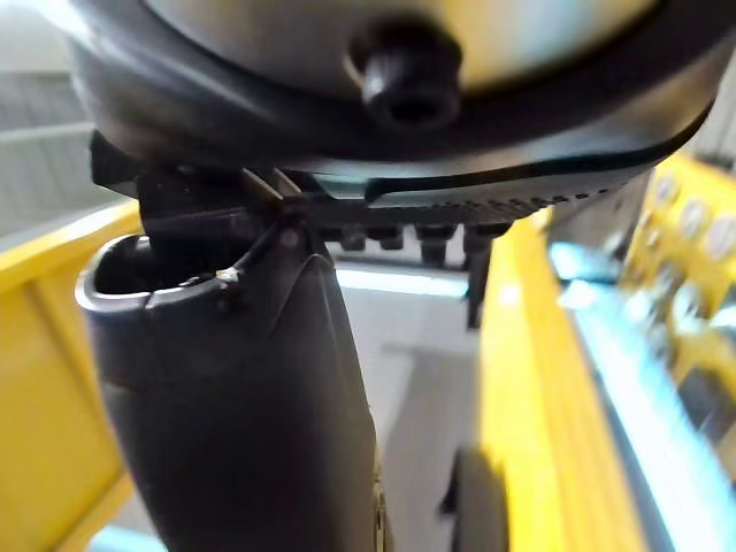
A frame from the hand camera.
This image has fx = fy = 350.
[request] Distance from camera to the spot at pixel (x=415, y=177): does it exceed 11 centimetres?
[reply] Nope
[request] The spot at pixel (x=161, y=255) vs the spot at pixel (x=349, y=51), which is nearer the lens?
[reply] Should be the spot at pixel (x=349, y=51).
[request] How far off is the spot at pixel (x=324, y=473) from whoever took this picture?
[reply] That's 7.9 centimetres.
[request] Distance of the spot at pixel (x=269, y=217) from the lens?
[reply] It's about 6.8 centimetres away.
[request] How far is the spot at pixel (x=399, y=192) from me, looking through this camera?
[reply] It's 7.4 centimetres away.
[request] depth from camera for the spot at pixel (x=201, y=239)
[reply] I'd estimate 6.7 centimetres.
